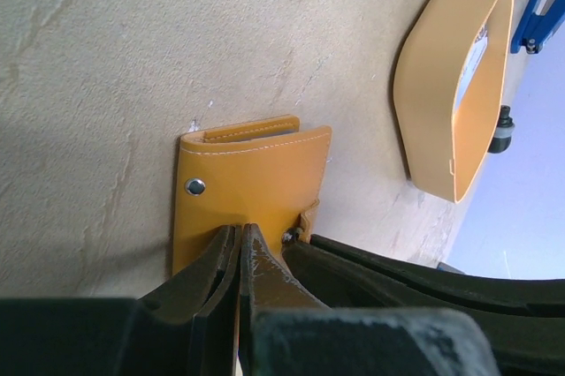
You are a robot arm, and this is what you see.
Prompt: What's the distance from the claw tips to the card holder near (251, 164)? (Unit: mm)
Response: 27 millimetres

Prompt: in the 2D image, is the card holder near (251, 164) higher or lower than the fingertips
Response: higher

